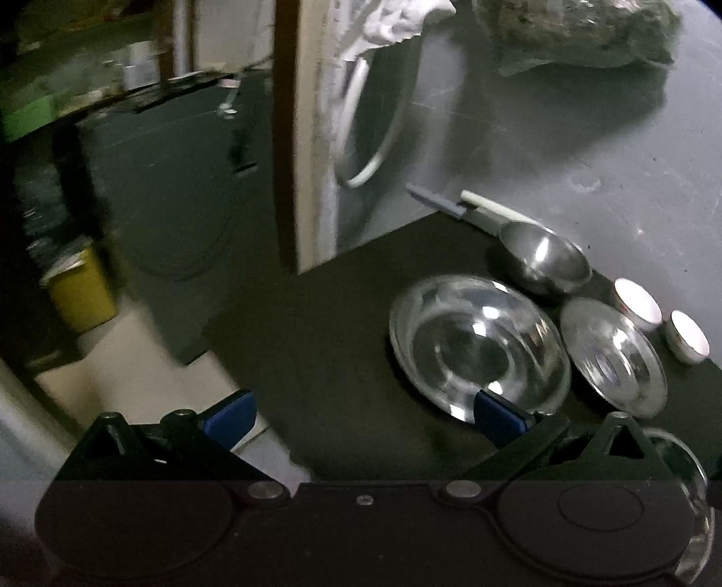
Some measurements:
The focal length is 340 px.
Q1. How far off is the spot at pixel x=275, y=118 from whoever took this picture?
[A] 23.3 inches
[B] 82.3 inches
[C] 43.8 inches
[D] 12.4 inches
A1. [A] 23.3 inches

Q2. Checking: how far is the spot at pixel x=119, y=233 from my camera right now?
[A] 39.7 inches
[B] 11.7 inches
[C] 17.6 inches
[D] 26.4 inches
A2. [D] 26.4 inches

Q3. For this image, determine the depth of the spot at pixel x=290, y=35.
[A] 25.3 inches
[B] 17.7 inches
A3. [B] 17.7 inches

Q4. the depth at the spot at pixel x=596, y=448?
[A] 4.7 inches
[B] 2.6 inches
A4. [B] 2.6 inches

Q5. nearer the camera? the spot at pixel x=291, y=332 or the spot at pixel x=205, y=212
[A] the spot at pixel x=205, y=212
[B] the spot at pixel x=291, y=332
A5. [B] the spot at pixel x=291, y=332

